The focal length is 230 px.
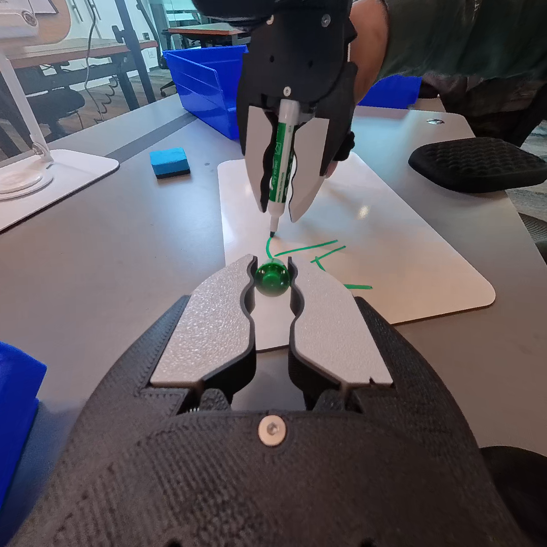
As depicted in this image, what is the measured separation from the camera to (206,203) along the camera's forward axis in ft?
0.973

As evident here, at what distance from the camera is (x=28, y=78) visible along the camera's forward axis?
49.71 inches

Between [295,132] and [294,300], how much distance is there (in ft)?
0.512

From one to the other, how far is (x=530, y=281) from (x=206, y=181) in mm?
381

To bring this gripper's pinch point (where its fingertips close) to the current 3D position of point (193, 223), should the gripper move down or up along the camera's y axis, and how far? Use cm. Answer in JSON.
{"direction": "up", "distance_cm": 4.9}

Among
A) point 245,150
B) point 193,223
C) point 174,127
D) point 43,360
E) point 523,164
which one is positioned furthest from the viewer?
point 174,127

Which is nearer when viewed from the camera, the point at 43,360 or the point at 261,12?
the point at 261,12

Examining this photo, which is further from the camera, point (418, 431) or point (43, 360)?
point (43, 360)

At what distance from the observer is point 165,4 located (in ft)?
14.278

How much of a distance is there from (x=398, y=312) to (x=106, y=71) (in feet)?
7.371

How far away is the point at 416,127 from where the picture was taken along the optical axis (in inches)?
18.58

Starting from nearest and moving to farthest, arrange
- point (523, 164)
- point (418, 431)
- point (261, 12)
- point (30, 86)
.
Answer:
1. point (418, 431)
2. point (261, 12)
3. point (523, 164)
4. point (30, 86)

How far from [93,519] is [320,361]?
0.183ft

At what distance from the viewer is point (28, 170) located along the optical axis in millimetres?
339

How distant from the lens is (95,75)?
4.809ft

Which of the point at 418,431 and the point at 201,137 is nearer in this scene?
the point at 418,431

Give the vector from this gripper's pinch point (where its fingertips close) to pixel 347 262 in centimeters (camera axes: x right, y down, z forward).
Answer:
(7.3, -0.1, 8.0)

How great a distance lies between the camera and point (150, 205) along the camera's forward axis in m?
0.295

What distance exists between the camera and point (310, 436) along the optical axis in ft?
0.161

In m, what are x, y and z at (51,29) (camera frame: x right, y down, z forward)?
(-0.269, -0.295, 0.278)

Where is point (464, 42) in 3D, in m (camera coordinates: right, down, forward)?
(0.166, -0.200, 0.199)

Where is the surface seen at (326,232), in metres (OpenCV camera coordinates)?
(0.059, -0.045, 0.255)

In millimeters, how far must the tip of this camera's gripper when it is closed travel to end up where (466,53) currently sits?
265

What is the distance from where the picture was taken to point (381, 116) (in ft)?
1.706

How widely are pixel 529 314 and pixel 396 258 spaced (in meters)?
0.107

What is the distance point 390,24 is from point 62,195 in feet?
1.329

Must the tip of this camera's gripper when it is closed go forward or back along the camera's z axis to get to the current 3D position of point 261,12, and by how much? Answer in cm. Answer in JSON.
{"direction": "back", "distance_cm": 4.3}
